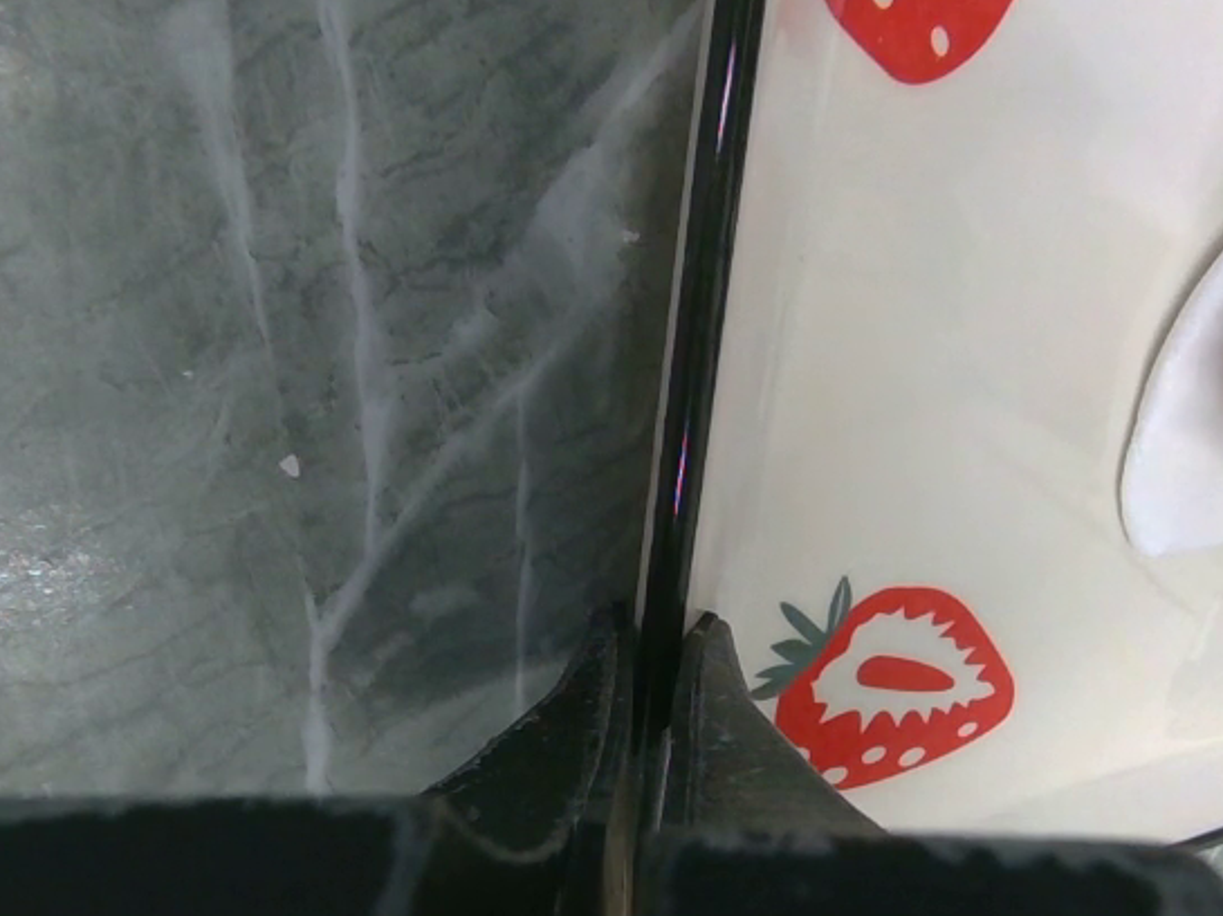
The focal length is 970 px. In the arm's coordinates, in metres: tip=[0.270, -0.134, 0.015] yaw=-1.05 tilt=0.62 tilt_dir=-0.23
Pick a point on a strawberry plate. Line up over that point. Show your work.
Strawberry plate: pixel (1019, 138)
Going straight down, the gripper lands at: (652, 614)
Gap right in the image ≈ 0.058 m
Gap up in the image ≈ 0.071 m
Image right, in the arm's axes = (cos(yaw), sin(yaw)) = (cos(-1.05), sin(-1.05)) = (0.498, -0.867)
Image up, in the arm's axes = (-sin(yaw), cos(yaw)) = (0.867, 0.498)
Move = gap right × image right + gap up × image up = 0.058 × (0.498, -0.867) + 0.071 × (0.867, 0.498) = (0.090, -0.015) m
New position = tip + move = (0.270, -0.134) + (0.090, -0.015) = (0.360, -0.149) m
Distance to move = √(0.090² + (-0.015)²) = 0.091 m
Lined up before the move (within 0.02 m)? 0.091 ≥ 0.02, so no
